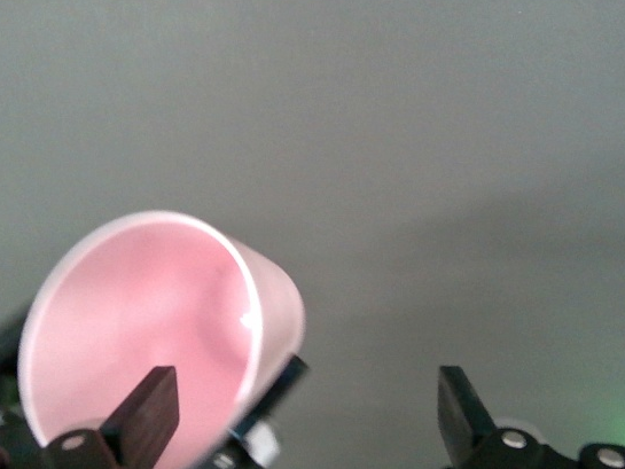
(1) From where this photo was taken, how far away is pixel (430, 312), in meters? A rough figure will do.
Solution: 0.53 meters
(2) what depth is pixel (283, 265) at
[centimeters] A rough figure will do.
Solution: 53 centimeters
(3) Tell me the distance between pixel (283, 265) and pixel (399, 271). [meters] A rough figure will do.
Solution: 0.14 meters
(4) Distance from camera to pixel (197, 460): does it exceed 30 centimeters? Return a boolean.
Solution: False
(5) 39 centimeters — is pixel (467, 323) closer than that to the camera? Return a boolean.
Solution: False
